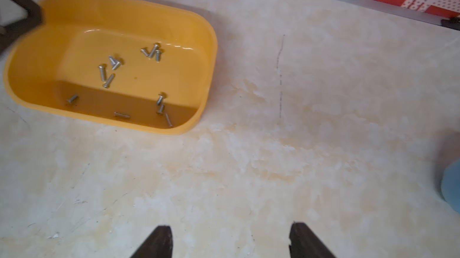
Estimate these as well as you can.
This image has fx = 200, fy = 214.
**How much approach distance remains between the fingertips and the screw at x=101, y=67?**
24.8 cm

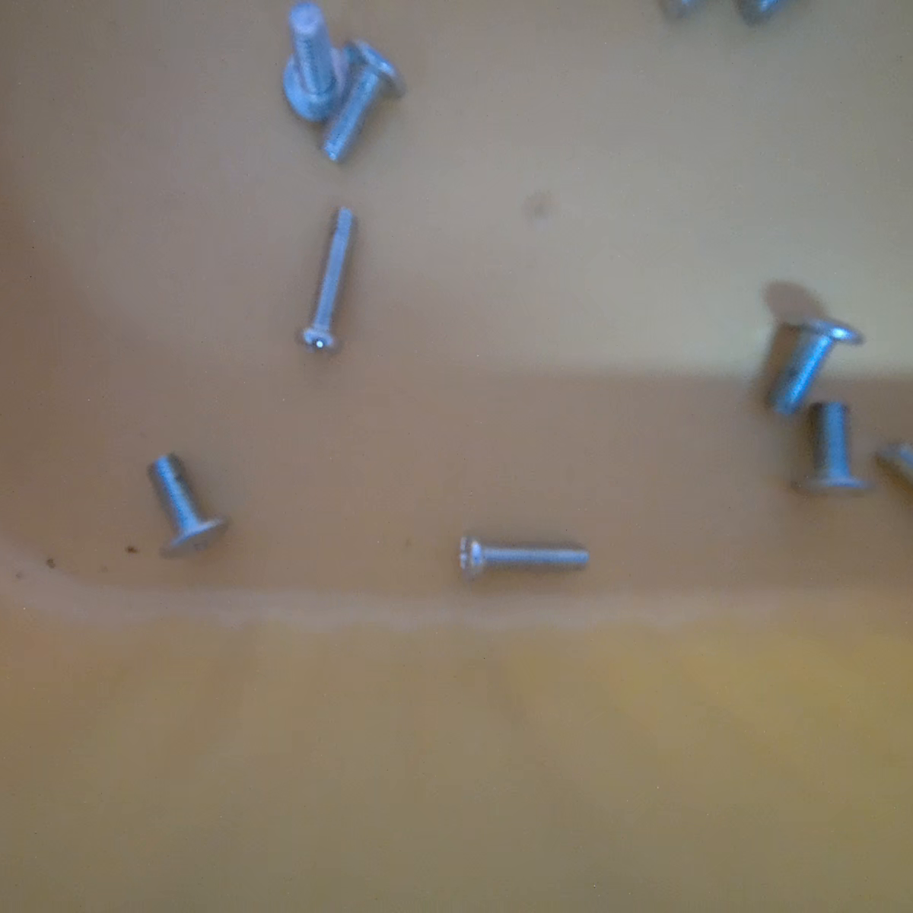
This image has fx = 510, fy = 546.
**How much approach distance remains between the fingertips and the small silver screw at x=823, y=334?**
2.5 cm

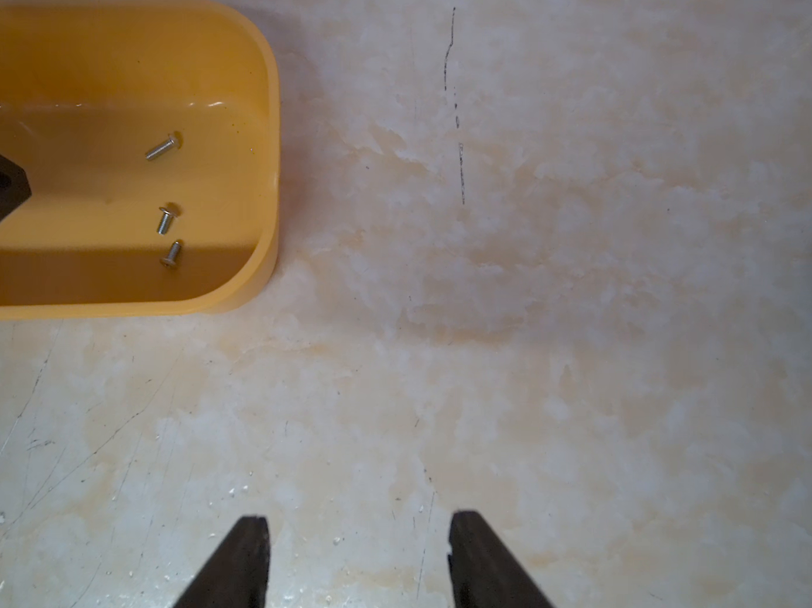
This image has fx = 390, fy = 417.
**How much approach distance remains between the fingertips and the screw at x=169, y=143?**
22.6 cm

